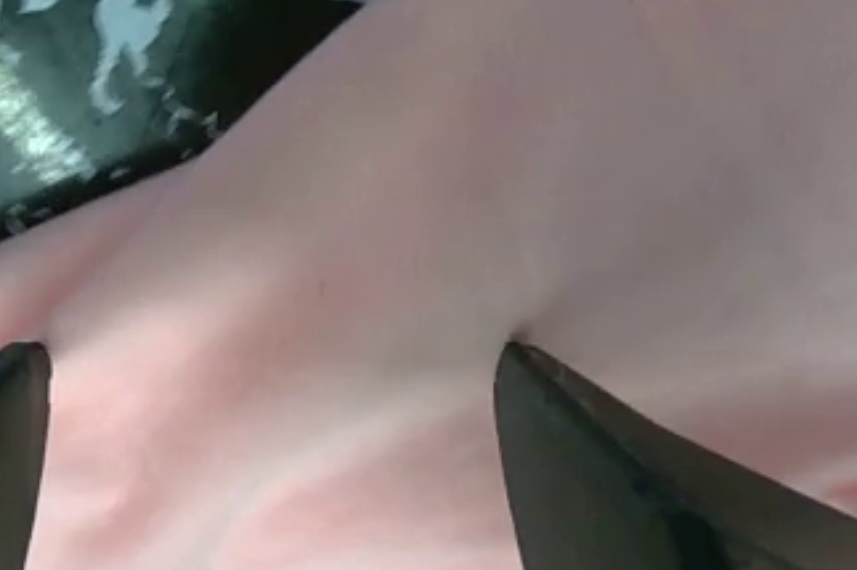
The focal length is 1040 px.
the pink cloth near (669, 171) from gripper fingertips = 2.4 inches
